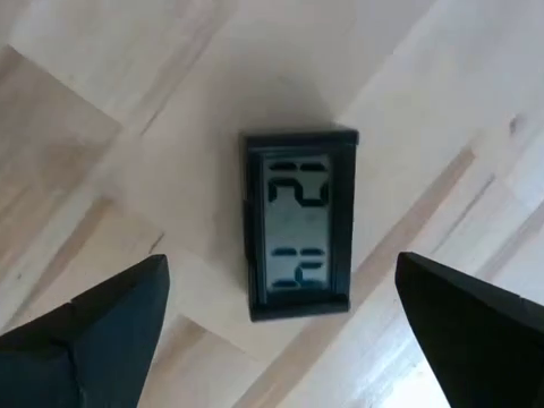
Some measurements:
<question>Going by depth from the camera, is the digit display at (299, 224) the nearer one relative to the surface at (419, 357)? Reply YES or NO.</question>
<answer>YES</answer>
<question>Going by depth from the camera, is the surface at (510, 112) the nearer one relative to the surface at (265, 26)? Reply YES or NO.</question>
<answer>NO</answer>
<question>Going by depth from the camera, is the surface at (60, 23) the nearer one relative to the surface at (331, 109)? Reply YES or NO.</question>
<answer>YES</answer>
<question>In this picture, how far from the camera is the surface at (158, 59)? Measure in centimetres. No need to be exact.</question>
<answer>The scene depth at the surface at (158, 59) is 11 centimetres.</answer>
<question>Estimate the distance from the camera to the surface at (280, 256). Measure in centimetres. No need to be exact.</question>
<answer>The surface at (280, 256) has a depth from the camera of 12 centimetres.</answer>
